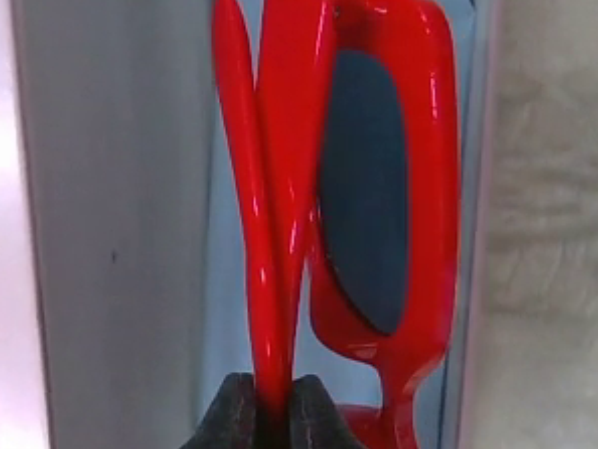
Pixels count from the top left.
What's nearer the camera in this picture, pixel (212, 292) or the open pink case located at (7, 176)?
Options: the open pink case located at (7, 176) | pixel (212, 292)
the open pink case located at (7, 176)
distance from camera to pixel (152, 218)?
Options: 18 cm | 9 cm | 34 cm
18 cm
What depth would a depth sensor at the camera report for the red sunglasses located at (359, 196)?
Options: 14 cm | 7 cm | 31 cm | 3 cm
14 cm
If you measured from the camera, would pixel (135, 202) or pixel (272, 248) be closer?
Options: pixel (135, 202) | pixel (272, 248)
pixel (272, 248)
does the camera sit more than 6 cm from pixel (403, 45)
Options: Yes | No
Yes
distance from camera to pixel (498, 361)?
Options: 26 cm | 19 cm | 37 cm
19 cm
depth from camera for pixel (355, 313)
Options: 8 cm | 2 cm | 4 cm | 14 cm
14 cm
